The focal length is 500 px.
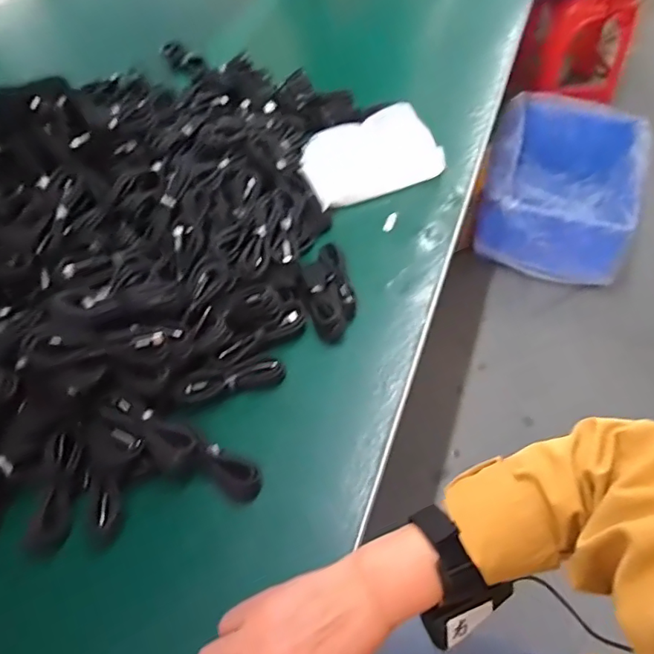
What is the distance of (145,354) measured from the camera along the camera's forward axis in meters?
0.479

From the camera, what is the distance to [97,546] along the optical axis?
0.452 m

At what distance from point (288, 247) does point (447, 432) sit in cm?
80.3

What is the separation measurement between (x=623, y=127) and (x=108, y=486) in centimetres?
177.6

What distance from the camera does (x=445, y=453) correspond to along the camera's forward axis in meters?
1.199

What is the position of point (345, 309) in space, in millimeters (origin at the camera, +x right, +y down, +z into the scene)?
(22, -18, 555)

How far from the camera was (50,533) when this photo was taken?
44.6cm

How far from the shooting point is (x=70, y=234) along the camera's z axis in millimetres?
563

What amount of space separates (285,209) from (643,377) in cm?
123.9

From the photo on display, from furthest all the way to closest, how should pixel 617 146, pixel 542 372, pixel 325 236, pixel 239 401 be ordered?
pixel 617 146 > pixel 542 372 > pixel 325 236 > pixel 239 401

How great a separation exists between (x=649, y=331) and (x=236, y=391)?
139.3 centimetres

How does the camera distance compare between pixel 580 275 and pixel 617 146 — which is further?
pixel 617 146

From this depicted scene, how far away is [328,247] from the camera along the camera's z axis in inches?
24.16

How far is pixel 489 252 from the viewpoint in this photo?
152.0 centimetres

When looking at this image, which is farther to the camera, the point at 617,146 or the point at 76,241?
the point at 617,146

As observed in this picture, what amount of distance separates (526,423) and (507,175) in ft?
2.361

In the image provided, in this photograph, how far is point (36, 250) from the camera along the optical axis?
536mm

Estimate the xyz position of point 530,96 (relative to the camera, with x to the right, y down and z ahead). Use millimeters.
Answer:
(675, -760, 1676)

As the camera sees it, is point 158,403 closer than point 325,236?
Yes

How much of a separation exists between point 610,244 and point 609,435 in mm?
1247

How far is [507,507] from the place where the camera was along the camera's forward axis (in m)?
0.329

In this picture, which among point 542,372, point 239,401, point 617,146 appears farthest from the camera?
point 617,146

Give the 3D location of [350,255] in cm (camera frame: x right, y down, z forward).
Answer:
(3.0, -8.8, 63.7)
